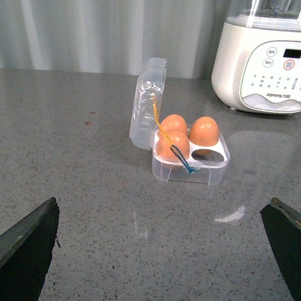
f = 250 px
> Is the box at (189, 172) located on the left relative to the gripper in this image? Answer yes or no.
no
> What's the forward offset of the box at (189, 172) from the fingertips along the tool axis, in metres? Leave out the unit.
0.179
